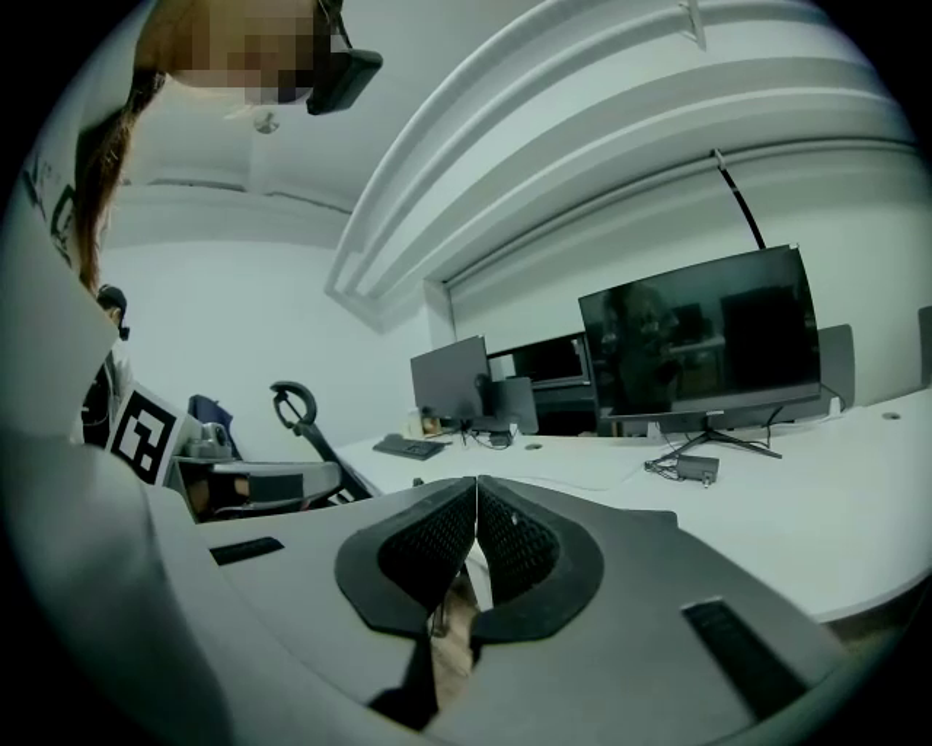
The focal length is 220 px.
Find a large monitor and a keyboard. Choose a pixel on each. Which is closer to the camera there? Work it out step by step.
Large monitor: pixel (452, 376), depth ~ 101.9 cm
Keyboard: pixel (409, 449), depth ~ 88.7 cm
Compare the depths: 88.7 < 101.9
Closer to the camera: keyboard
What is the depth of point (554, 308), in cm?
102.6
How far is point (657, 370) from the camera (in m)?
0.449
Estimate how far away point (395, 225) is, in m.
1.083
